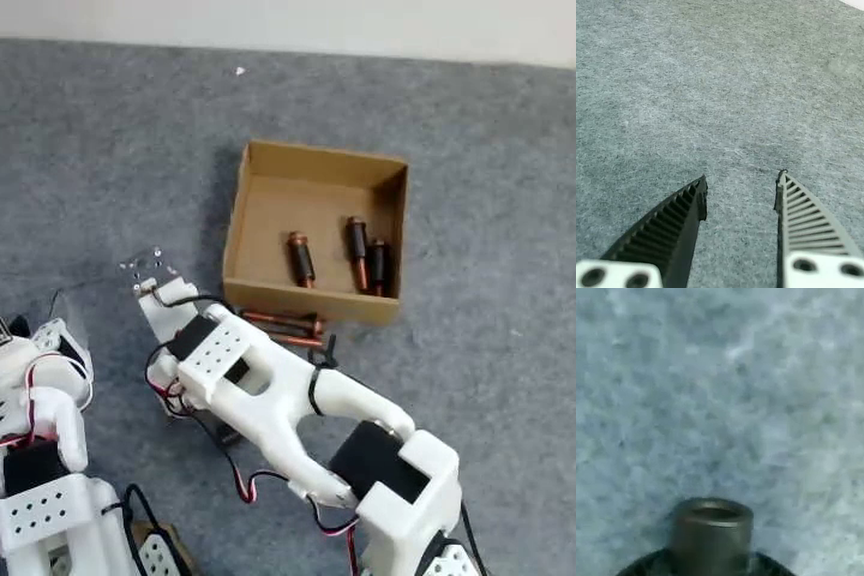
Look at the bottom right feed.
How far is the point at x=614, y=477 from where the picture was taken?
14.5 centimeters
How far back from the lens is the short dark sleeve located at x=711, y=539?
11.3 centimeters
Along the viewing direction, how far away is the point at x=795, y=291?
13.5 centimeters
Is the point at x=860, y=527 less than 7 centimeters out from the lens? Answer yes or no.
No
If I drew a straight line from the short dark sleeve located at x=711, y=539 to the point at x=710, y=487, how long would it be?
3.2 centimeters
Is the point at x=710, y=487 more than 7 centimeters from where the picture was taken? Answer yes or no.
Yes
